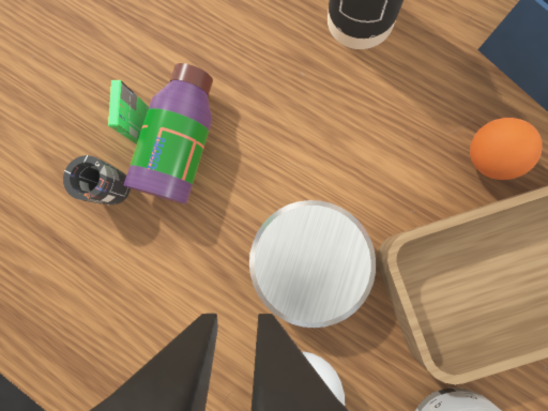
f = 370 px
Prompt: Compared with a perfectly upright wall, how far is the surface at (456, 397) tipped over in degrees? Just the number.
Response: 0

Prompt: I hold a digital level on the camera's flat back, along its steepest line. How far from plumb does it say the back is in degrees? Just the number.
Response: 81

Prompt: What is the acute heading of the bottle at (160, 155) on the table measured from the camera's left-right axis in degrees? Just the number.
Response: 74

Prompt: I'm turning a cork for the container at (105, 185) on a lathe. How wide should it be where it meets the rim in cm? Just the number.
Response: 2.2

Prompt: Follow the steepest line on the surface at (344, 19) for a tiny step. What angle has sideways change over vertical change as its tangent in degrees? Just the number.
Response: 0

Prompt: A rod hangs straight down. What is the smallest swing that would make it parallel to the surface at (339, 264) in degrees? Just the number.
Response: 90

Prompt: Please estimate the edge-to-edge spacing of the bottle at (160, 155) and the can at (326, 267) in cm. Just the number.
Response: 5.8

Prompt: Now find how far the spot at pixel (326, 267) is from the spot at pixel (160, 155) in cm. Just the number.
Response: 13.5

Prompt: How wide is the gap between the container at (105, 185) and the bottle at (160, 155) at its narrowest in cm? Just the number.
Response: 0.7

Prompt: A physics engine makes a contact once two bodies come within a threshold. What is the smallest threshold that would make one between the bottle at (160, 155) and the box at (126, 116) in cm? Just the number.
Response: 0.6

